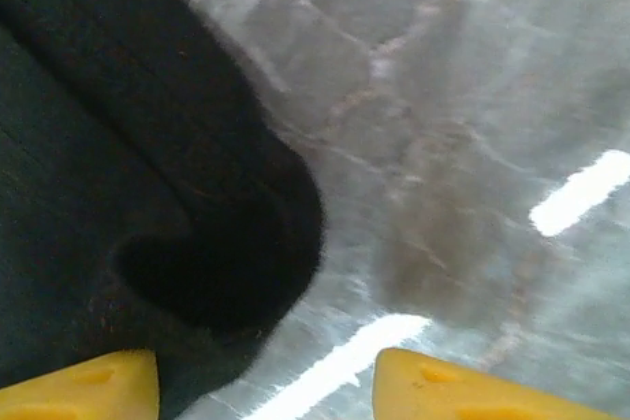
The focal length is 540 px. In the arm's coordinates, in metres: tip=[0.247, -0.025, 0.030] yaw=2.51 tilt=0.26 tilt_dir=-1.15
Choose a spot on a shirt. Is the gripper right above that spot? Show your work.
Shirt: pixel (217, 259)
Where the gripper would land: (283, 321)
Offset right in the picture ≈ -0.014 m
Offset up in the picture ≈ 0.014 m
Picture right, in the arm's axes = (cos(yaw), sin(yaw)) = (cos(2.51), sin(2.51)) = (-0.807, 0.590)
Picture up, in the arm's axes = (-sin(yaw), cos(yaw)) = (-0.590, -0.807)
Move = offset right · picture right + offset up · picture up = -0.014 · (-0.807, 0.590) + 0.014 · (-0.590, -0.807) = (0.003, -0.020) m
Goal = tip + move = (0.247, -0.025) + (0.003, -0.020) = (0.250, -0.045) m
Distance to move = √(0.003² + (-0.020)²) = 0.02022 m
Lined up (within 0.02 m)? 0.02022 ≥ 0.02, so no
